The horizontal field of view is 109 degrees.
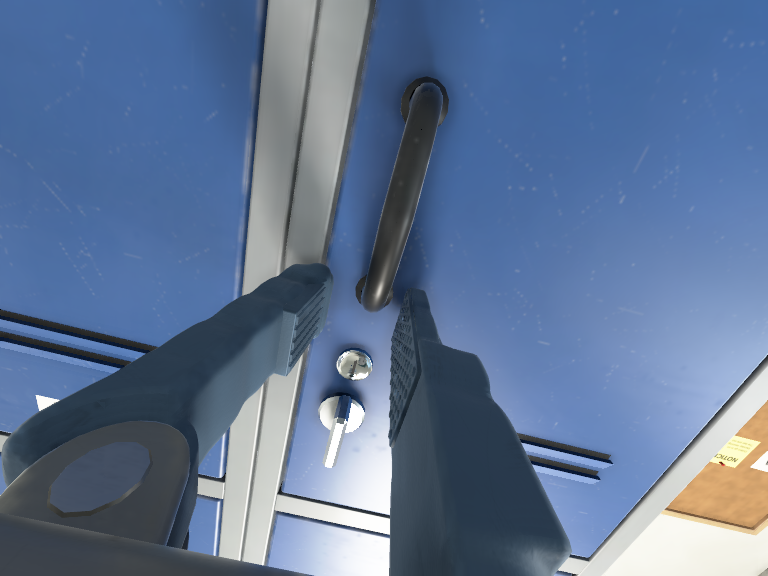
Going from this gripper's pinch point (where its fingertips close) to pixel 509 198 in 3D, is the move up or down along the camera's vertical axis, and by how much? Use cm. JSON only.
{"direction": "up", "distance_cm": 5.6}

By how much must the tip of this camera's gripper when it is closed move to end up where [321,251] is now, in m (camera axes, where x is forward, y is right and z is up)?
(0.001, -0.040, 0.033)

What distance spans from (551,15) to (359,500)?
0.30 m

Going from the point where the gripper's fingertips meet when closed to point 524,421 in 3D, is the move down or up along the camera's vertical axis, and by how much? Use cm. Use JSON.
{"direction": "down", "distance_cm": 7.3}

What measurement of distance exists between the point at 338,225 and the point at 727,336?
0.22 m

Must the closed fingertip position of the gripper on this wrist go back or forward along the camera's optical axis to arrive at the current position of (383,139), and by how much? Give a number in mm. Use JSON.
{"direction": "back", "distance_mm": 19}

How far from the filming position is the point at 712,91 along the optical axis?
11.5 centimetres

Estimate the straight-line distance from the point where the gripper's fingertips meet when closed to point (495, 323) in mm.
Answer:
57

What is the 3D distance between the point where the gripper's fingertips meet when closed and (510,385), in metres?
0.09

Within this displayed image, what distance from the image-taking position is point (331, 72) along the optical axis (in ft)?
0.39

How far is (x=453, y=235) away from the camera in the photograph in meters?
0.14

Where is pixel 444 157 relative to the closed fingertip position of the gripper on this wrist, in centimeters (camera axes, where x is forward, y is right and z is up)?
(-1.7, 2.1, 7.4)

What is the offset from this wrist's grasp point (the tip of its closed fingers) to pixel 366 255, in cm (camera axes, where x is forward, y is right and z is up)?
(0.0, -1.7, 3.0)

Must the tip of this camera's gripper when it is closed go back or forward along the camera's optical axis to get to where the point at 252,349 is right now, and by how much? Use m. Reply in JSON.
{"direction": "back", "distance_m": 0.065}

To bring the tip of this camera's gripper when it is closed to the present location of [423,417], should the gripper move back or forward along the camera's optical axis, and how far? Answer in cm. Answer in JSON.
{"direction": "back", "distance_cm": 8.0}

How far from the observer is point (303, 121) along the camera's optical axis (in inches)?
5.03

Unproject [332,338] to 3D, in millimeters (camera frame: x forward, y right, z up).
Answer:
(161, -30, -30)

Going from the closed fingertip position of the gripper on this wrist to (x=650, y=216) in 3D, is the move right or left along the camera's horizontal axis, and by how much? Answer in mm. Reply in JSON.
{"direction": "right", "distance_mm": 121}

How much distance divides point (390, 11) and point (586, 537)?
358mm

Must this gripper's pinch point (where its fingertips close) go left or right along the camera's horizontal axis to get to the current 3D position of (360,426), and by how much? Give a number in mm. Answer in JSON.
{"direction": "left", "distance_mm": 22}
